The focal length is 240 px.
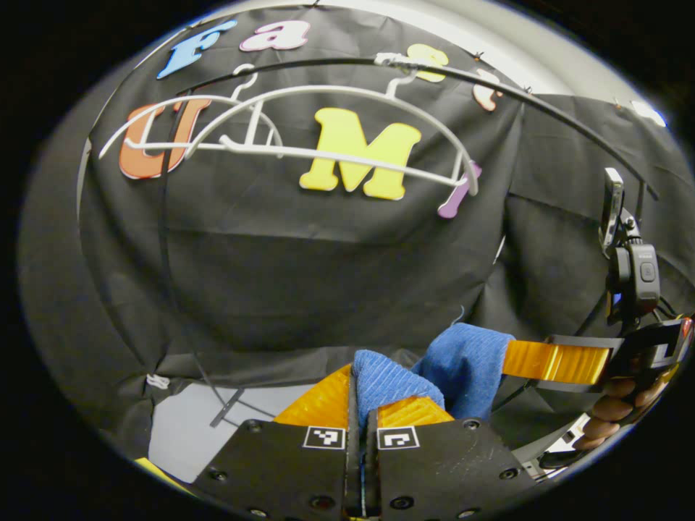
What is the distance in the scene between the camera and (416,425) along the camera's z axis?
0.06 metres

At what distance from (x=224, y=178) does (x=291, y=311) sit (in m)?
0.56

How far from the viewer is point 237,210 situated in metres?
0.58

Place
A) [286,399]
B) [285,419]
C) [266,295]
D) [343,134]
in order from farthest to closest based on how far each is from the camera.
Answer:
[286,399] > [266,295] > [343,134] > [285,419]

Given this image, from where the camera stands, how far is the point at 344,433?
0.06m

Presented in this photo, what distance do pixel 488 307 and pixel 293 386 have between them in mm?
1150

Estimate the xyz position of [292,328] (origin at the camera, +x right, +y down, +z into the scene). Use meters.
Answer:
(-0.226, 0.309, 0.873)

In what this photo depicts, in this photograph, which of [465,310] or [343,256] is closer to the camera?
[343,256]

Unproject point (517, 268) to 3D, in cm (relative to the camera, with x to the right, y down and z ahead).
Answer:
(82.8, 3.6, 90.6)

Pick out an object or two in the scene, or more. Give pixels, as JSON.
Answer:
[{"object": "thin dark rail", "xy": [553, 110]}]

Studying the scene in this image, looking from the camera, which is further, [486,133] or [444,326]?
[444,326]

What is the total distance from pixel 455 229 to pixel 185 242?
36.67 inches

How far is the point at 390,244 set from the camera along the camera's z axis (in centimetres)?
79.5

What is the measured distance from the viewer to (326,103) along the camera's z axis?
506 mm

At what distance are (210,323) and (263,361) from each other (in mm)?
348

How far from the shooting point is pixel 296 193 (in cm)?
61.6

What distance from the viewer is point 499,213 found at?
79.3 cm

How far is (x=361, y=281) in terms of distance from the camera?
2.738ft
